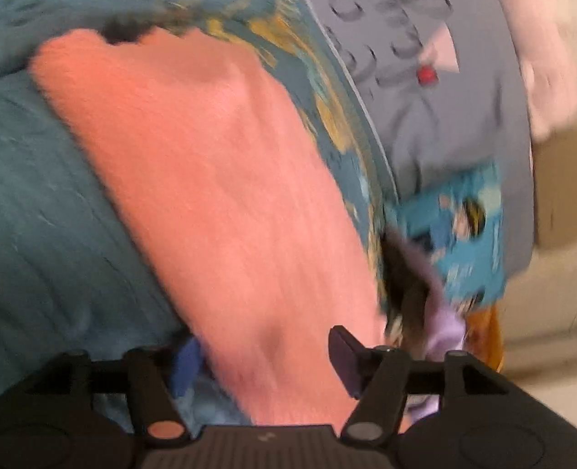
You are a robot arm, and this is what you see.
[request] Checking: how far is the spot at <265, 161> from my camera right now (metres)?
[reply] Looking through the camera, the spot at <265, 161> is about 0.248 meters away.
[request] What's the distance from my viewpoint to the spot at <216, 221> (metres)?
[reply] The range from the camera to the spot at <216, 221> is 0.183 meters.
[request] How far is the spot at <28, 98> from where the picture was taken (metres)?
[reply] The distance from the camera to the spot at <28, 98> comes out to 0.112 meters.
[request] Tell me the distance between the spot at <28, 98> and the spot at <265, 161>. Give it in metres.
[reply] The distance of the spot at <28, 98> from the spot at <265, 161> is about 0.169 meters.
